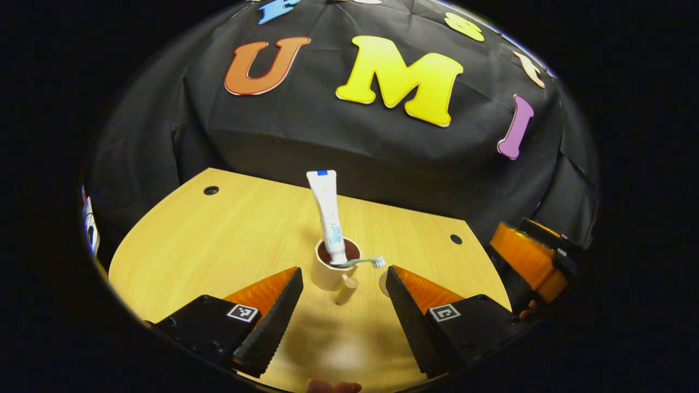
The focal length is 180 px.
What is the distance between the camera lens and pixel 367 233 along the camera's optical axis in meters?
0.470

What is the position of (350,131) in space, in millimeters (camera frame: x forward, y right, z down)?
(488, 6, -238)

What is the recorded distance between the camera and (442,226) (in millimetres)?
587

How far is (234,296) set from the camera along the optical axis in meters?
0.087

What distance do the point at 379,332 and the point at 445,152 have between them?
0.581 m

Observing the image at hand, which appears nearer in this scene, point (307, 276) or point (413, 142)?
point (307, 276)

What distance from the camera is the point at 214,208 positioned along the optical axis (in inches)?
15.89

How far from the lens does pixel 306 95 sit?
17.02 inches

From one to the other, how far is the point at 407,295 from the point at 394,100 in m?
0.524

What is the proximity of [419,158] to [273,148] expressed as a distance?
479 mm

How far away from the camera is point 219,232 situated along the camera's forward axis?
0.341m

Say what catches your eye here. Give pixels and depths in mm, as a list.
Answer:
- black cloth wall (338, 136): 499 mm
- pale wood counter (229, 240): 331 mm

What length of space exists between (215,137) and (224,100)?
0.173m

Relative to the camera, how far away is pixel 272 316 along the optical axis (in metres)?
0.075

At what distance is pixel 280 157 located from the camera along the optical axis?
1.806ft

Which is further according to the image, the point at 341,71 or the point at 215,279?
the point at 341,71

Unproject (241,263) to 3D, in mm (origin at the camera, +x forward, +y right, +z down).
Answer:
(290, -219, 146)

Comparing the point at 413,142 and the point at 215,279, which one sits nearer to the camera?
the point at 215,279
